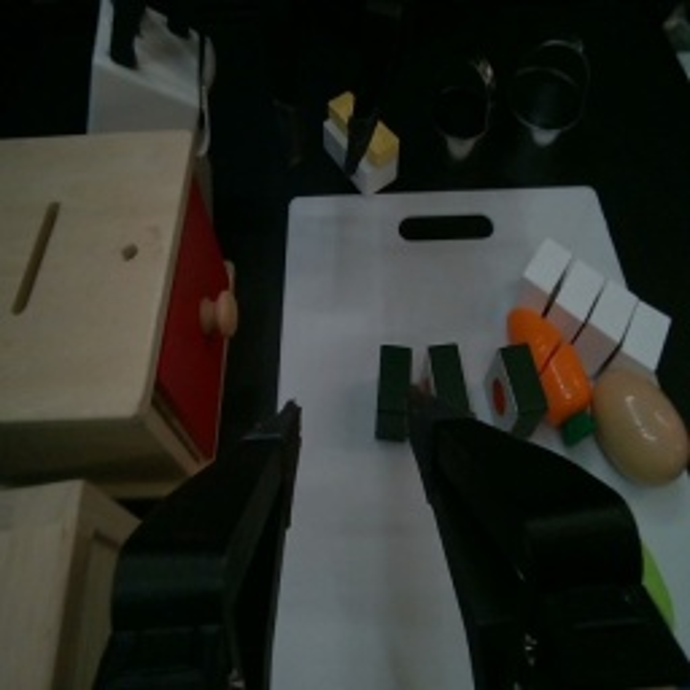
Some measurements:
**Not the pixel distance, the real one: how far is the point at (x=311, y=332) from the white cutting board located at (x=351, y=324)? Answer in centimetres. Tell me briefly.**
I get 3.0 cm.

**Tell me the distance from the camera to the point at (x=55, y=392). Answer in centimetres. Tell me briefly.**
Estimated at 19.8 cm.

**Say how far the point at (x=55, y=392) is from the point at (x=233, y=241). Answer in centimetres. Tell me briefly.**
It's about 17.7 cm.

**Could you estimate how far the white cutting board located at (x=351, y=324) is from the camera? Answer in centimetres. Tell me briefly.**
Roughly 30.8 cm.

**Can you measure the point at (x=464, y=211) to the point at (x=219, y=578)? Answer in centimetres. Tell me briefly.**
They're about 32.0 cm apart.

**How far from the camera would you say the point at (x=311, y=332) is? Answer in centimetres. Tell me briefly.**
Estimated at 30.7 cm.

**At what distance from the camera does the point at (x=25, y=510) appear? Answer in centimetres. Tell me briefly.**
Somewhere near 16.0 cm.

